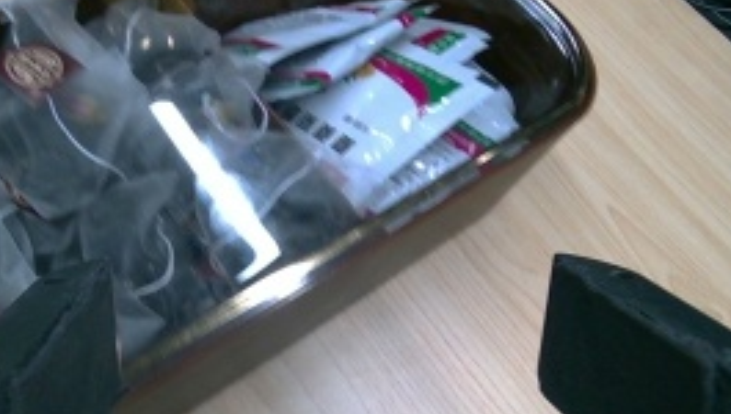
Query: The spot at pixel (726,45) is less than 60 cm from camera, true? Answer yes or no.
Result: Yes.
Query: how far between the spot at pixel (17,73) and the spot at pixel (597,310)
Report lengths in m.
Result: 0.155 m.
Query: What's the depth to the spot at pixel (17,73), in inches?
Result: 6.2 in.
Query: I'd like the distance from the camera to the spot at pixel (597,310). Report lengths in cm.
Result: 8.8 cm.
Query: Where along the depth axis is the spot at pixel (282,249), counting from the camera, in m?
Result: 0.164 m.
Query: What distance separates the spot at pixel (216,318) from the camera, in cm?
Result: 13.6 cm.
